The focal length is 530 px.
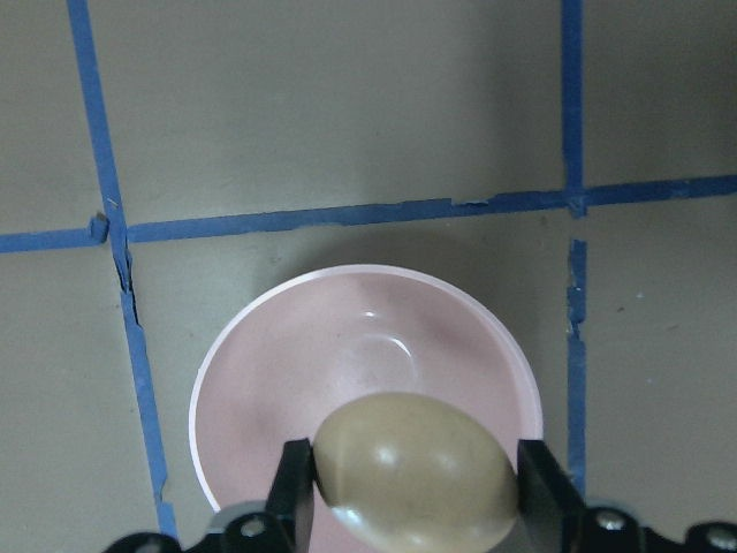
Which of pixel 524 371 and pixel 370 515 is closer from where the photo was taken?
pixel 370 515

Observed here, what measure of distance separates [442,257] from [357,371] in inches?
3.00

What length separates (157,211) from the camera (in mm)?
278

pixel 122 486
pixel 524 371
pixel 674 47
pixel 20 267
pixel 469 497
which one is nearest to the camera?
pixel 469 497

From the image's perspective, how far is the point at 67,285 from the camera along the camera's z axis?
0.286m

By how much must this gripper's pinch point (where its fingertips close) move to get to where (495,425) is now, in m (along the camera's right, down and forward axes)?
(0.048, 0.015, 0.100)

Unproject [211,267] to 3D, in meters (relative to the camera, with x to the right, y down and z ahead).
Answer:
(-0.086, -0.004, 0.283)

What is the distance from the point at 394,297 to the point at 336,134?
0.088 m

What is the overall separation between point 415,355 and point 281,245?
91 mm

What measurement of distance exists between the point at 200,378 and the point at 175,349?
0.253 ft

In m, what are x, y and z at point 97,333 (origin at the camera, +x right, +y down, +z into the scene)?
(-0.151, 0.032, 0.291)

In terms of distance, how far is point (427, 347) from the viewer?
0.279 m

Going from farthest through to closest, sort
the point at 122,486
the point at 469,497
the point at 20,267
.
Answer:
the point at 122,486 > the point at 20,267 > the point at 469,497

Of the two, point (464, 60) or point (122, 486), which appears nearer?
point (464, 60)

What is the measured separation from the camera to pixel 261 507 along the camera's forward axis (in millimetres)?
120

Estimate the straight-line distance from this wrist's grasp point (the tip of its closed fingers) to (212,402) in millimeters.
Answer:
114

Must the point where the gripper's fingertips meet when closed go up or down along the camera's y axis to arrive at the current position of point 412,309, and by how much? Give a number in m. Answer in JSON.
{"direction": "up", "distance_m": 0.041}

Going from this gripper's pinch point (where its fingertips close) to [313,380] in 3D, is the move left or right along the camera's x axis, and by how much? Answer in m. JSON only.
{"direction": "left", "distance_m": 0.044}

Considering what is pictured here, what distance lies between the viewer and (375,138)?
0.269m

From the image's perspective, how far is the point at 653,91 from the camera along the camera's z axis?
0.261 meters

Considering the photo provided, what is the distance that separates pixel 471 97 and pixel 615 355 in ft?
0.512

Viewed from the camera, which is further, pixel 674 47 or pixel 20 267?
pixel 20 267

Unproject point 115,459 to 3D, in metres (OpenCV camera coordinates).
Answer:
(-0.148, 0.105, 0.305)

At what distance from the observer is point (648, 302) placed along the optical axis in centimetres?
28.1

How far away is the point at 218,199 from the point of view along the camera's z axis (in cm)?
27.6

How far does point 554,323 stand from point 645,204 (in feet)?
0.248

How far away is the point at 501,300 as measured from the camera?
0.926ft
